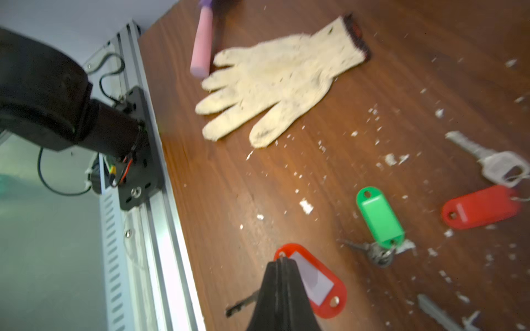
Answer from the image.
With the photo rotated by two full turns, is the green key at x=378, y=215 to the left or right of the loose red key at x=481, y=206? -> left
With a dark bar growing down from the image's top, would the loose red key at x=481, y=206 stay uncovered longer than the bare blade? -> no
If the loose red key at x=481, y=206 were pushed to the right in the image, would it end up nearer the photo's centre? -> no
